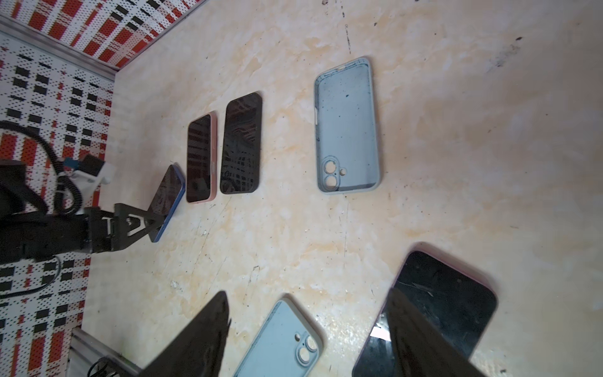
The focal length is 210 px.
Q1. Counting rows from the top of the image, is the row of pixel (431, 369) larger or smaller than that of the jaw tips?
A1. Larger

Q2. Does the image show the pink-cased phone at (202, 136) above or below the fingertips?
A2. Above

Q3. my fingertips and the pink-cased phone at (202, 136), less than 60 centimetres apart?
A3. Yep

